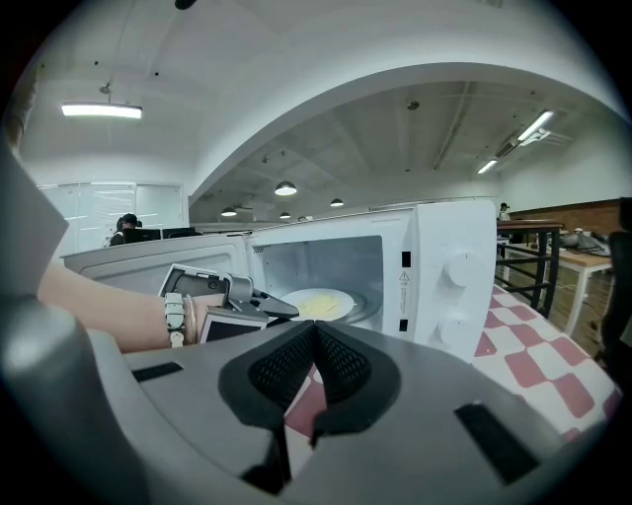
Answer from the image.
1. Relative to the camera, is the point at (235, 137) nearer than the point at (343, 142)?
yes
2. Estimate the true distance between the point at (317, 192) and the point at (343, 142). No need to be exact.
3.1 m
3. For this image, is the point at (317, 192) less than 4 m away from the camera?
no
4. The point at (315, 131) and the point at (227, 185): how much farther off is the second one? No need to be exact.
1.5 m
5. Distance from the point at (445, 289) to the point at (226, 192)? No need to be exact.
6.3 m
6. Tell me how far into the scene the point at (226, 192) sits, measured from the camera. No need to be exact.
4.8 m
